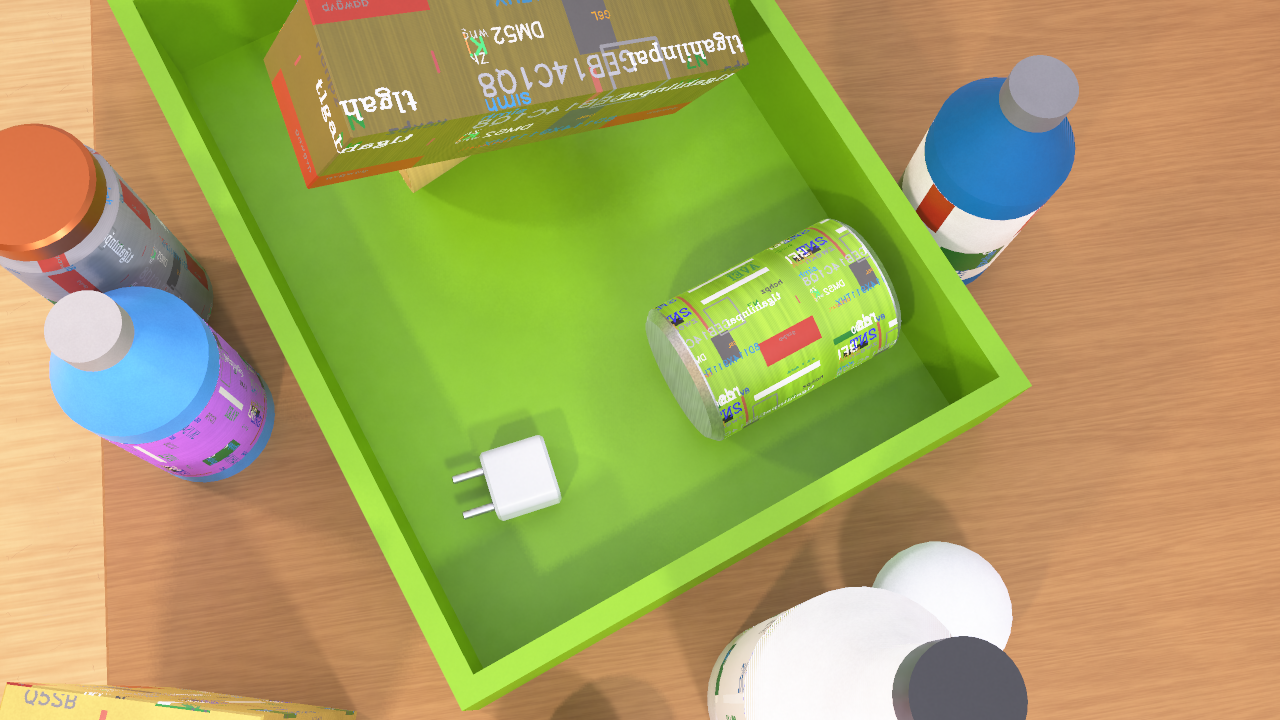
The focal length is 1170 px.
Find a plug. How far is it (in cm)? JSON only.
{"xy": [515, 479], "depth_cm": 57.7}
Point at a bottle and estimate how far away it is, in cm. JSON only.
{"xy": [993, 160], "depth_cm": 52.2}
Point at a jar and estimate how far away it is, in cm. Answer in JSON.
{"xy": [84, 224], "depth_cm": 48.1}
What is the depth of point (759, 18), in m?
0.61
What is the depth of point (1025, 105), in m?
0.49
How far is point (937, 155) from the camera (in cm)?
54.0
